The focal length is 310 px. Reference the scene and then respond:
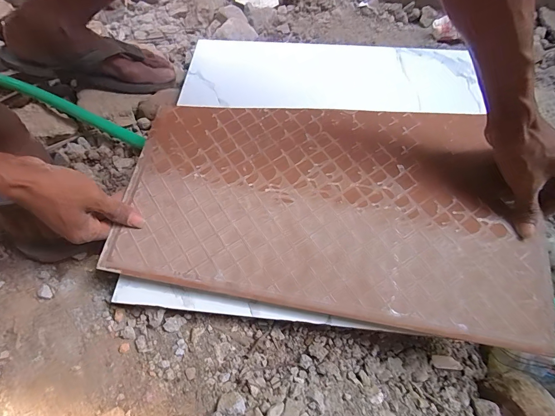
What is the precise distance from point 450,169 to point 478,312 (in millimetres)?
175

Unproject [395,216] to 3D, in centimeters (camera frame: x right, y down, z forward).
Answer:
(13.8, 1.1, 37.5)

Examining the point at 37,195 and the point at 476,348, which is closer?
the point at 37,195

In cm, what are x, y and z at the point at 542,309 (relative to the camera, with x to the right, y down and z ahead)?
(27.1, 10.5, 32.8)

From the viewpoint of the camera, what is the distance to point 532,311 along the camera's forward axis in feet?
1.071

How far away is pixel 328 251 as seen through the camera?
35.9cm

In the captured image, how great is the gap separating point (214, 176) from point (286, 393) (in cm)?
26.6

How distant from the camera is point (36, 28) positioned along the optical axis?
461 mm

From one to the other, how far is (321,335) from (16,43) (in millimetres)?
613

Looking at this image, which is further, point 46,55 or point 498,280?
point 46,55

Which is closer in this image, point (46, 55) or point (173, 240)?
point (173, 240)

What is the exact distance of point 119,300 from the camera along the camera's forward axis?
0.353 m

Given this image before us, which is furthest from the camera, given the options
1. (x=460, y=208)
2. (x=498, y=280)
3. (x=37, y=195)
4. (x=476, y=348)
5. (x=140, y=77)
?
(x=140, y=77)

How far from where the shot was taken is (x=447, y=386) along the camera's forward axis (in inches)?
14.91

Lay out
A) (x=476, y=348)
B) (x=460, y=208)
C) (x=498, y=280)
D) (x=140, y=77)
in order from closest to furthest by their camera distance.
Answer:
(x=498, y=280) → (x=460, y=208) → (x=476, y=348) → (x=140, y=77)

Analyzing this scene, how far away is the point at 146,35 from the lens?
0.679m

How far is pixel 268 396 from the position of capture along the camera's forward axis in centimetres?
32.7

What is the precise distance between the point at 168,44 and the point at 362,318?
66.0cm

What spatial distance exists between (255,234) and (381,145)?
202 mm

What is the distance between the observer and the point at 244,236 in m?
0.367

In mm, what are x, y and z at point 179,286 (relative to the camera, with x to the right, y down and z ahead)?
(-115, 92, 361)

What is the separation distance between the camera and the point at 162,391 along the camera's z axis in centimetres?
32.4

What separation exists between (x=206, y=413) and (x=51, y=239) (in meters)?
0.283
